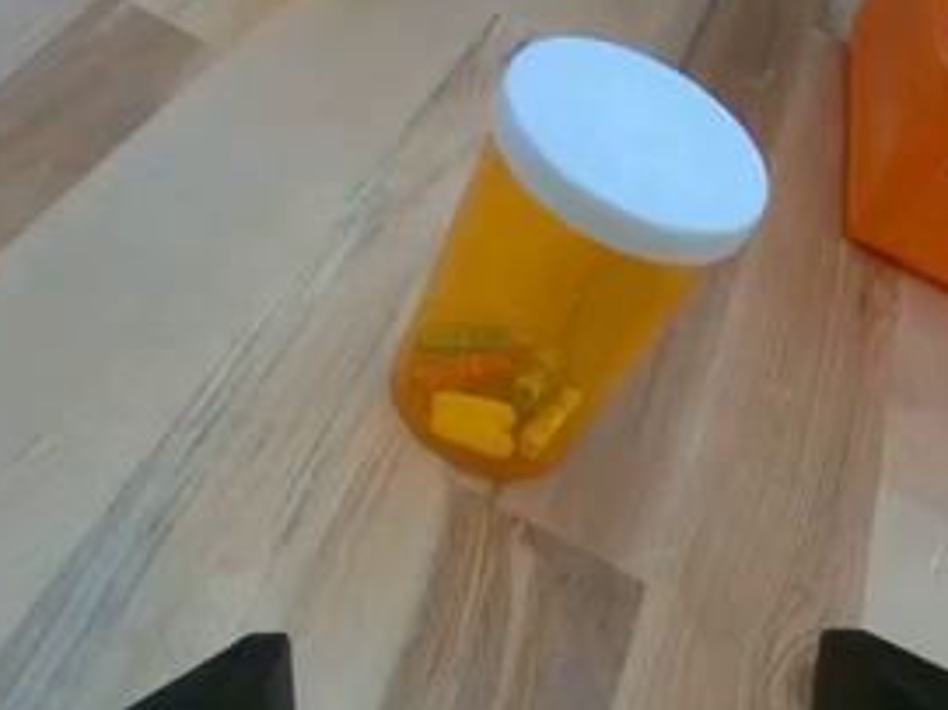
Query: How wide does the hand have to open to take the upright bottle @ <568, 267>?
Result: My estimate is 39 mm.
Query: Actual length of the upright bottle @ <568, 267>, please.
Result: Best guess, 77 mm.
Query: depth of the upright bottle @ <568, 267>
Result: Its depth is about 171 mm.
